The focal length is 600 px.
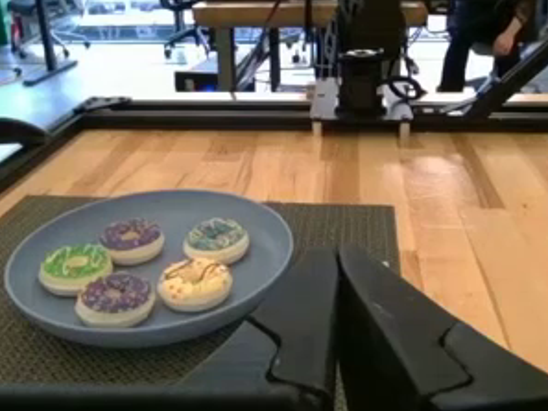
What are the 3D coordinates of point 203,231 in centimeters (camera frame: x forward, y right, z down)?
(47.0, -5.5, 2.0)

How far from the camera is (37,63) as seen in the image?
14.203 feet

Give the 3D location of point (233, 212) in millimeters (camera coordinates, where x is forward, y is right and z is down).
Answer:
(495, -33, 6)

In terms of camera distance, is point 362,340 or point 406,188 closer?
point 362,340

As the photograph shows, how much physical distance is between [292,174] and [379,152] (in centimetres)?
11.8

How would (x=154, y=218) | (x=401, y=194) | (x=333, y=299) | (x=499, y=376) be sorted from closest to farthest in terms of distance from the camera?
1. (x=499, y=376)
2. (x=333, y=299)
3. (x=154, y=218)
4. (x=401, y=194)

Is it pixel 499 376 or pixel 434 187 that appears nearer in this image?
pixel 499 376

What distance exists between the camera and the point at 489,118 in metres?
0.729

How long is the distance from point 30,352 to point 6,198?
0.266 m

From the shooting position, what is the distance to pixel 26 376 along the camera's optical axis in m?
0.349

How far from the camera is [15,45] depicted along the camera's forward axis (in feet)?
14.057

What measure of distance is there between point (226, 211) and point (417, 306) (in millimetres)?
425

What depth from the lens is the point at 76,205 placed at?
1.868 ft

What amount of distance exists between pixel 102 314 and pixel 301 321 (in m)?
0.323

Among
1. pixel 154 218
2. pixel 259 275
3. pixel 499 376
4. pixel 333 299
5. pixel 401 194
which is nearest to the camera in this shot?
pixel 499 376

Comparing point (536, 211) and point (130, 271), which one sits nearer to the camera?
point (130, 271)

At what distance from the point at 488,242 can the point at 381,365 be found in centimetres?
43.7

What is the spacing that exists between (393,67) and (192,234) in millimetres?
396

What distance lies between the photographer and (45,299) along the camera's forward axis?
40.3cm

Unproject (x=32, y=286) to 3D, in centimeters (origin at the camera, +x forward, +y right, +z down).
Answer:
(40.9, -16.3, 5.4)

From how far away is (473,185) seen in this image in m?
0.585

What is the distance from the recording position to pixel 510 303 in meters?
0.407

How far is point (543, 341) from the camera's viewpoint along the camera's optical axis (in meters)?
0.369
